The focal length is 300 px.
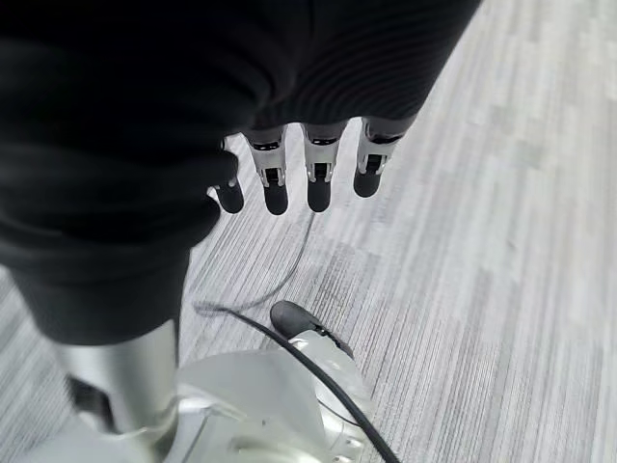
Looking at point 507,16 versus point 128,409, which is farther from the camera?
point 507,16

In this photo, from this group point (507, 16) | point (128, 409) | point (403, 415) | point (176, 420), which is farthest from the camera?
point (507, 16)

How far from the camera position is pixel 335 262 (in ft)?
2.07

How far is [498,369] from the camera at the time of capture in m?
0.57

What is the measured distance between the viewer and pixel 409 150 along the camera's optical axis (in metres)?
0.71

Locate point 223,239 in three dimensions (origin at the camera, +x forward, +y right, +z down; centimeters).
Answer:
(64.3, -14.6, -1.5)

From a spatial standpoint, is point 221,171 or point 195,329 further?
point 195,329

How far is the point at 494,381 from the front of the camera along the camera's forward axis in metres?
0.57

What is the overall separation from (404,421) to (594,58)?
109.3 cm

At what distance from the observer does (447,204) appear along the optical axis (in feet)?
2.22

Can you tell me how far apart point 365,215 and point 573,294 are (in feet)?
1.50

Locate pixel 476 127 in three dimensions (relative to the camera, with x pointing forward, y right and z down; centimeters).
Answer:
(73.9, 45.5, -29.2)

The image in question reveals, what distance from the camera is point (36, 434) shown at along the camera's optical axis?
1.695ft

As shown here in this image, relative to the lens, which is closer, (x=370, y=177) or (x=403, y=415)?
(x=370, y=177)

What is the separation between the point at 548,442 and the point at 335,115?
29.43 inches

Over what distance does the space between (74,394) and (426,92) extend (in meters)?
0.14

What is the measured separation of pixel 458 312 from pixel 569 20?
961 millimetres

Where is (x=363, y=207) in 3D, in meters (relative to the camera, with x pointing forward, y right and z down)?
(0.669, 0.161, -0.087)

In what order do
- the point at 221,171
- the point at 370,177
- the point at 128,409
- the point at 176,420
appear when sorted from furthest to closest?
the point at 370,177 > the point at 176,420 > the point at 128,409 > the point at 221,171

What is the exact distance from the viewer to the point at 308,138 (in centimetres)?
14.6

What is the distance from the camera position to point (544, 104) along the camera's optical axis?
2.505ft

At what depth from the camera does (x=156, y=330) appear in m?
0.08

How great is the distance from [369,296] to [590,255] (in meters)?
0.50
